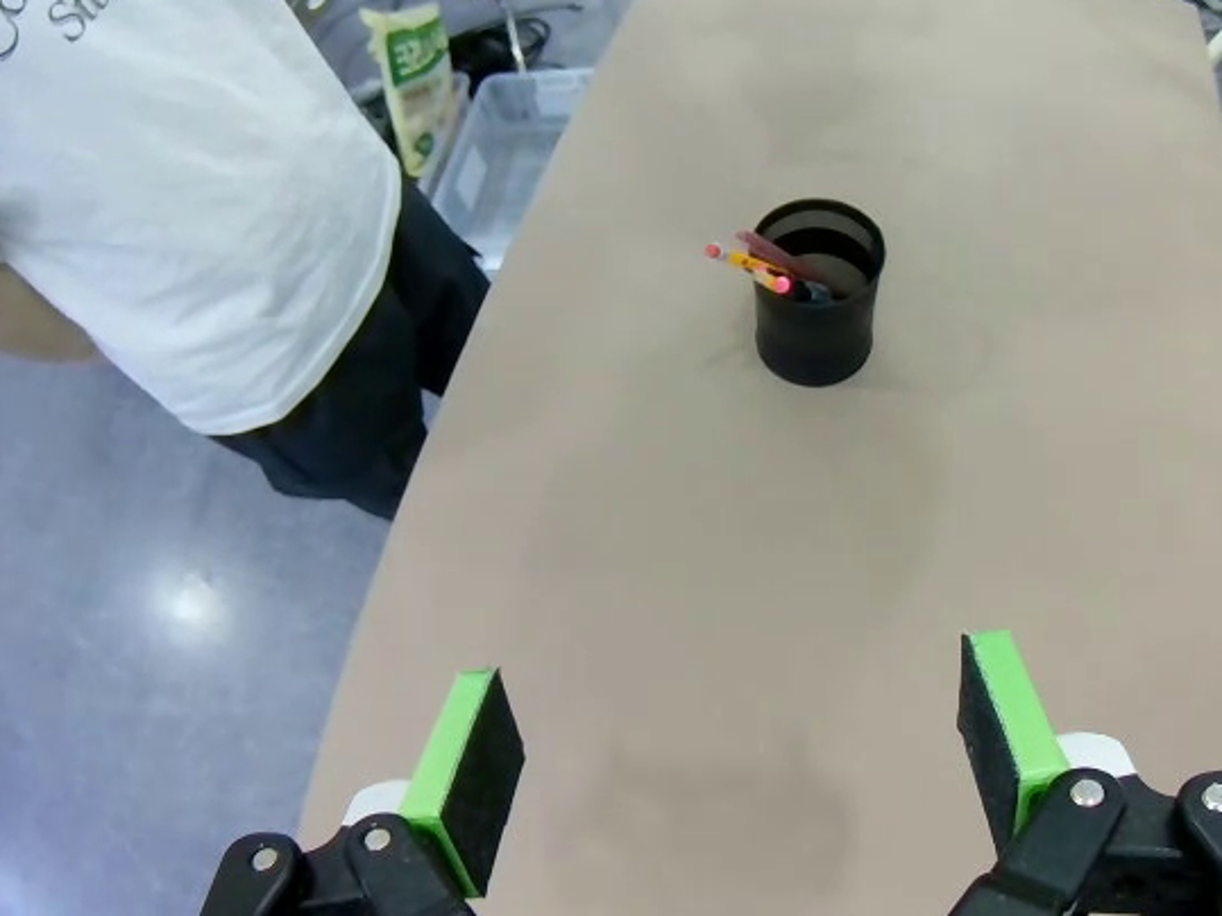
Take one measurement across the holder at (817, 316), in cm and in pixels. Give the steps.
Physical size ~ 12.3 cm
Edge pixels: (816, 386), (823, 200)
Size in pixels = sqrt((823 - 816)**2 + (386 - 200)**2) = 186 px
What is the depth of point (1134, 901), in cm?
8.7
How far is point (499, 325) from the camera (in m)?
0.598
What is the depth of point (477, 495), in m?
0.543
